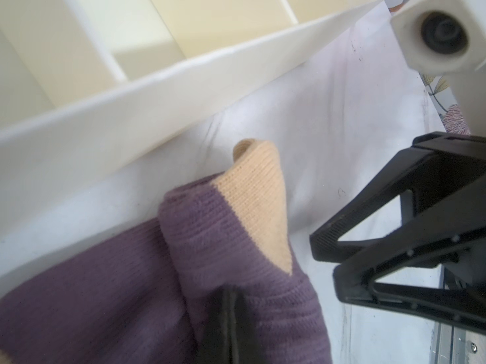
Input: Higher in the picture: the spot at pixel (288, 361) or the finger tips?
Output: The finger tips.
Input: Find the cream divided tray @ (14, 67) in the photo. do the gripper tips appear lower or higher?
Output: Lower.
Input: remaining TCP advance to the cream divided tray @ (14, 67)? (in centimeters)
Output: 3.3
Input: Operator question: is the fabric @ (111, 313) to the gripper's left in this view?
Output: Yes.
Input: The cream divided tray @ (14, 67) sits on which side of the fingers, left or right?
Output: left
